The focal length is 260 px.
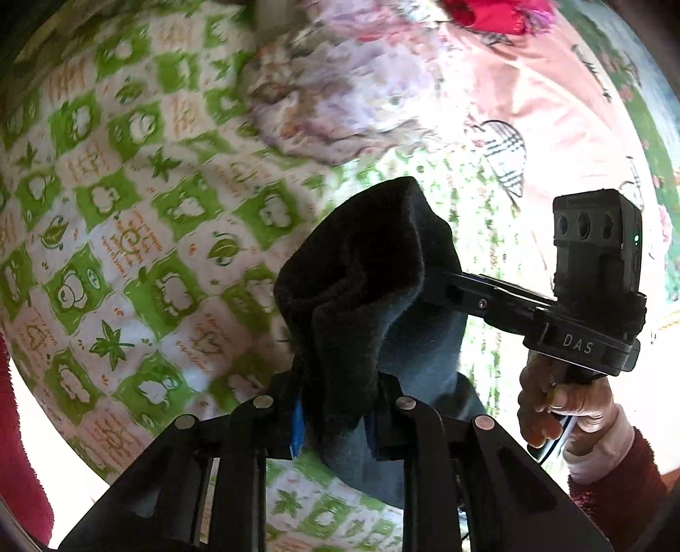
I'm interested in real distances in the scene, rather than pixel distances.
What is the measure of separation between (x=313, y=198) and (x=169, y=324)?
134 millimetres

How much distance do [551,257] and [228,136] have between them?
0.678 meters

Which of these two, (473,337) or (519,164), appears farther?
(519,164)

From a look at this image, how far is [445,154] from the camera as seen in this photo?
368 millimetres

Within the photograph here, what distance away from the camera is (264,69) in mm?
183

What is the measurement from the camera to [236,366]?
0.154 meters

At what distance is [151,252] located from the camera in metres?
0.132

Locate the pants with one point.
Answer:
[365,272]

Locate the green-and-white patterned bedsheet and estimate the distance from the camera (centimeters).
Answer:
(127, 220), 12.2 centimeters

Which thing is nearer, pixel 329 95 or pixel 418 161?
pixel 329 95

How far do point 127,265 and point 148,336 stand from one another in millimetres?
45

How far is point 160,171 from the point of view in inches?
5.51

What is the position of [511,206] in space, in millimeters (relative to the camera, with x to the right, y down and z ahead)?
(386, -172, 458)

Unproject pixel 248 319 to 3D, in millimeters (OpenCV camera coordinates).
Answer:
(-56, 23, 164)

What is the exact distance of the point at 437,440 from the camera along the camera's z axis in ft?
0.198

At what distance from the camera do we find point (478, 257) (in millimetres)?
365

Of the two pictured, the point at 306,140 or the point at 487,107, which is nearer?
the point at 306,140

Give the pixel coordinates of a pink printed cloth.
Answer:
[552, 105]

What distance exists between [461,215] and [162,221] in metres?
0.379

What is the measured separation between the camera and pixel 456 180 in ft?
1.213
